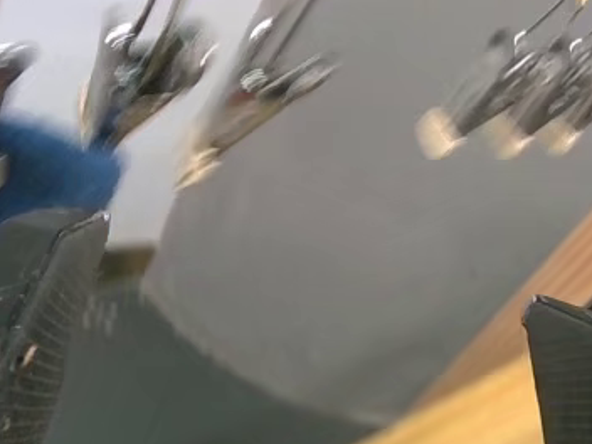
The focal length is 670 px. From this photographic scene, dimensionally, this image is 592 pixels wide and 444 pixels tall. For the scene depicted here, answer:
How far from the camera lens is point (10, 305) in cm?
6.8

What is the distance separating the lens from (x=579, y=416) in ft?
0.29

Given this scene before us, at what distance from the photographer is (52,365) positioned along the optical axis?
0.261 ft

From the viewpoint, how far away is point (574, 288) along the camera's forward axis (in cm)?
59.6

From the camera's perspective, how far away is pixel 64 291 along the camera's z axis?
8.1 centimetres

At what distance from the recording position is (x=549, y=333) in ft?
0.33

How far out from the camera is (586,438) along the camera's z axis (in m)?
0.09

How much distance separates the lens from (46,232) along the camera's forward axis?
8.1cm

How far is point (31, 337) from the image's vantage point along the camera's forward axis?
6.9 cm
